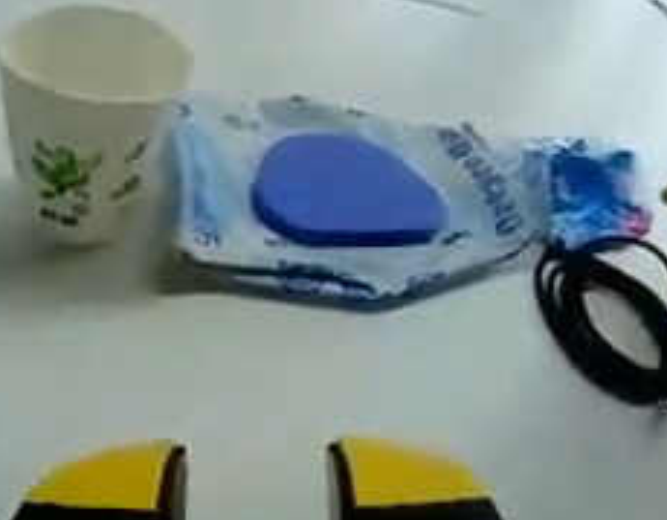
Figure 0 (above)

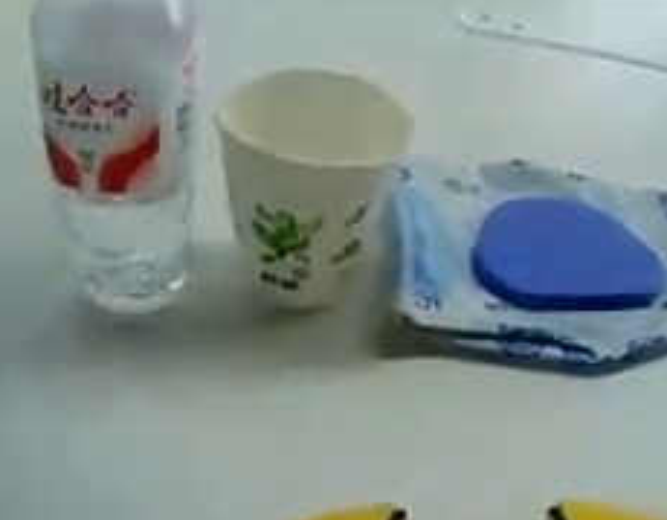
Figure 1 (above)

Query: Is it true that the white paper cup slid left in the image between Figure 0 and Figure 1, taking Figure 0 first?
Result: no
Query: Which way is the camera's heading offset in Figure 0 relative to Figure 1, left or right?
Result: right
